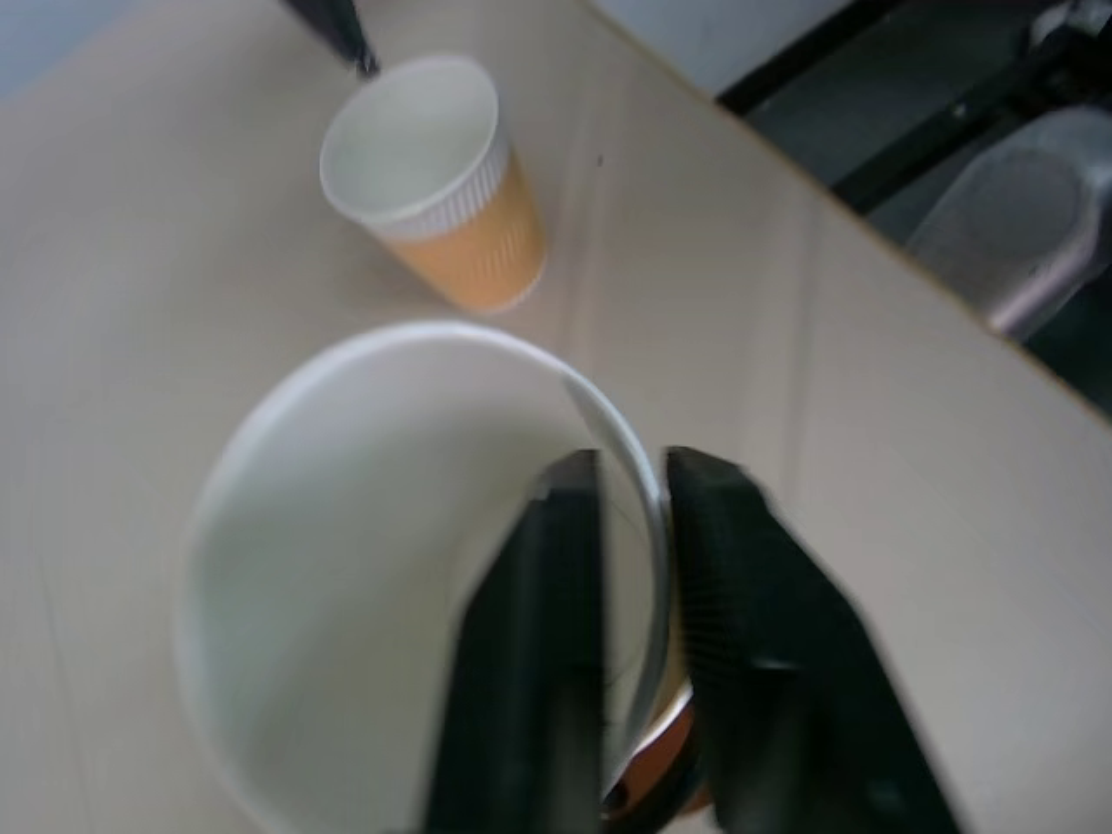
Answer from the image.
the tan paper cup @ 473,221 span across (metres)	0.063
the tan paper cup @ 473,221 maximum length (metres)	0.097
